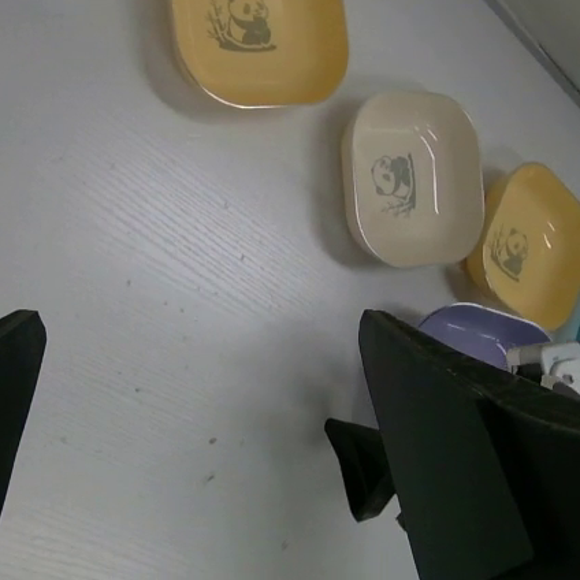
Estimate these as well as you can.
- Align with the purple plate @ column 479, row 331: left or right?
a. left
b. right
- b
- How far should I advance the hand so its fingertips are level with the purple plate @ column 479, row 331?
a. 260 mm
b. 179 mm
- b
